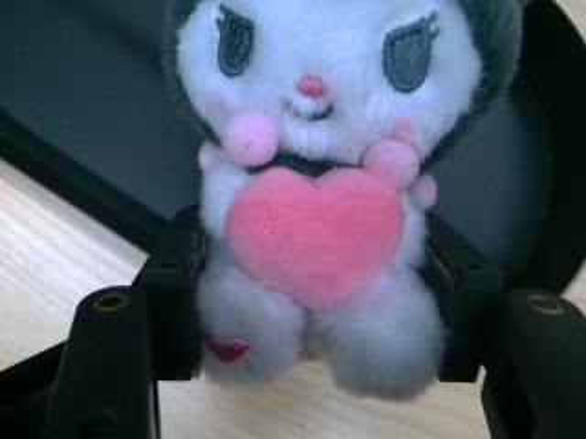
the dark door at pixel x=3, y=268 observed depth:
no dark door visible
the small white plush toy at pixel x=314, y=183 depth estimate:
0.065 metres
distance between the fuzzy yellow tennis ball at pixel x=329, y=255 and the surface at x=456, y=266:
fuzzy yellow tennis ball not visible
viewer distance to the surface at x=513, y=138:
0.174 metres
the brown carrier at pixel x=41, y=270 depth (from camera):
can't see any brown carrier
